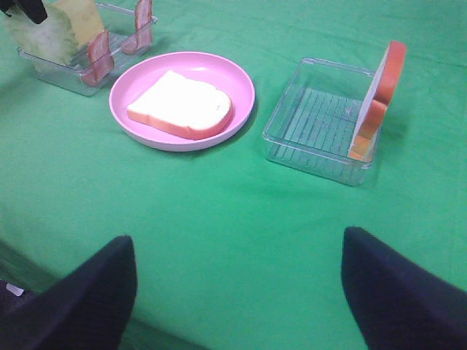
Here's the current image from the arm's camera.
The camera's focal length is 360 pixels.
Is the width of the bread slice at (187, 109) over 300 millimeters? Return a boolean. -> false
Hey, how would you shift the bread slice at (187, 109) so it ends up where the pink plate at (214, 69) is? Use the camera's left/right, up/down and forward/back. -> right by 34 millimeters; up by 76 millimeters; forward by 87 millimeters
